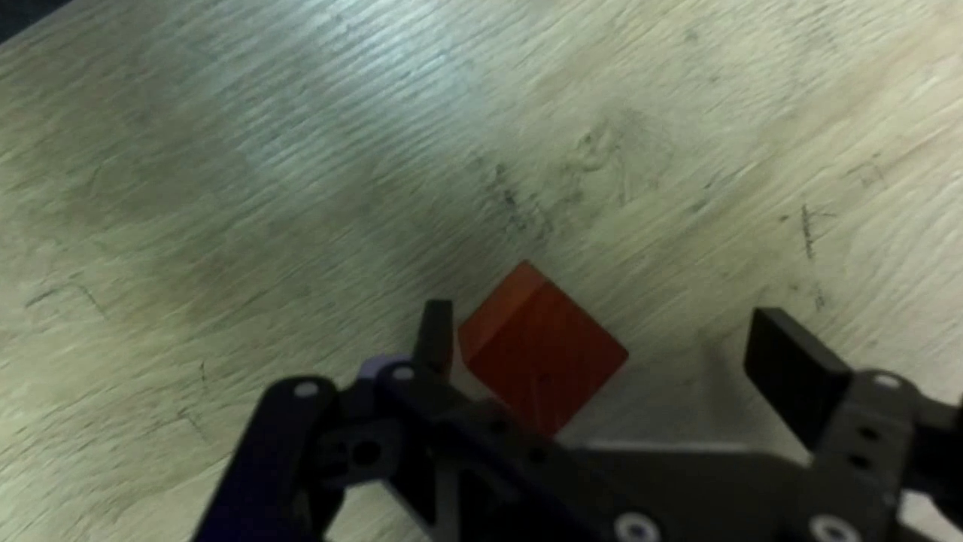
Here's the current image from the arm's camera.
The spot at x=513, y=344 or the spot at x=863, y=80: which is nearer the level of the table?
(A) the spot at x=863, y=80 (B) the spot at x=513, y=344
A
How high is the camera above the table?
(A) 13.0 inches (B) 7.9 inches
B
